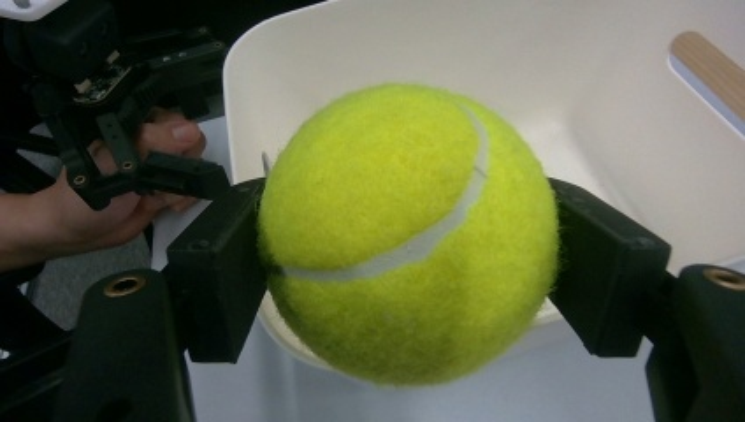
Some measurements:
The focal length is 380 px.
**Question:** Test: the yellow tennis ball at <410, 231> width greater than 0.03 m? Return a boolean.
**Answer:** true

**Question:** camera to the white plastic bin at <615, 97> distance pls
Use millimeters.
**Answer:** 277 mm

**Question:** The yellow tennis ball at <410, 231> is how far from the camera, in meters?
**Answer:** 0.068 m

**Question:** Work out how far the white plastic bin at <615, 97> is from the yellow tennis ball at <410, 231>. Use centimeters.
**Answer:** 28.4 cm

